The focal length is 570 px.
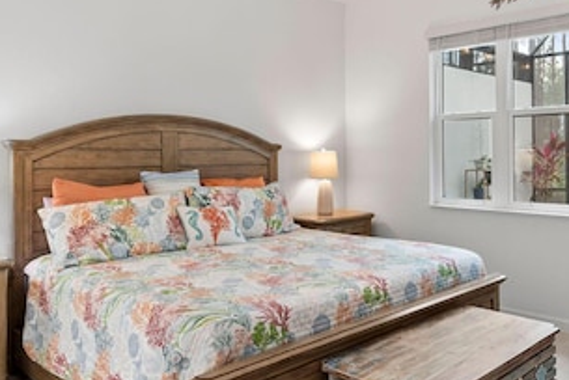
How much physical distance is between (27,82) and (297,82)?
2086mm

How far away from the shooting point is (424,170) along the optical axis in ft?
14.9

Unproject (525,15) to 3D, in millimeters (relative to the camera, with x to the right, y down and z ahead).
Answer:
(1694, -1229, 3738)

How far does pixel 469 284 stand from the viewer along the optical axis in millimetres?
2916

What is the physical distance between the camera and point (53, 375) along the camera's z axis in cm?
302

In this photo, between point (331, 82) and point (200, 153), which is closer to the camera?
point (200, 153)

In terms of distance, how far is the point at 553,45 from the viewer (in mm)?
3739

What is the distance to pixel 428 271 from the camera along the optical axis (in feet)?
9.00

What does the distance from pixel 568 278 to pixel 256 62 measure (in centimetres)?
285

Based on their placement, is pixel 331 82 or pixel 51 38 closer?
pixel 51 38

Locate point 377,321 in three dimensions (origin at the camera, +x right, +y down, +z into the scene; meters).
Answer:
(0.40, 0.55, 2.38)

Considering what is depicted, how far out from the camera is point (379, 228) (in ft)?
16.4

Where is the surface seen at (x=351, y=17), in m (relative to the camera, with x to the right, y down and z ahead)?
(0.63, -1.60, 5.14)

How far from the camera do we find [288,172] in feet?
16.1

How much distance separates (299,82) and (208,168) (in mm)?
1189

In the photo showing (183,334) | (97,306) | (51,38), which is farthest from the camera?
(51,38)

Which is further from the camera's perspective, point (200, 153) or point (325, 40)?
point (325, 40)

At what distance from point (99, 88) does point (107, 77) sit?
90 mm

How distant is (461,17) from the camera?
4.17 m

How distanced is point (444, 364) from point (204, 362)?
0.85 m

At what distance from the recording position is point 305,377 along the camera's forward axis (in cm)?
214

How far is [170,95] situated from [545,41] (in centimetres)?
270

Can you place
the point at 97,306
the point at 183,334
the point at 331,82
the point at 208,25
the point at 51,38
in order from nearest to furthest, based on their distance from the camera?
the point at 183,334
the point at 97,306
the point at 51,38
the point at 208,25
the point at 331,82
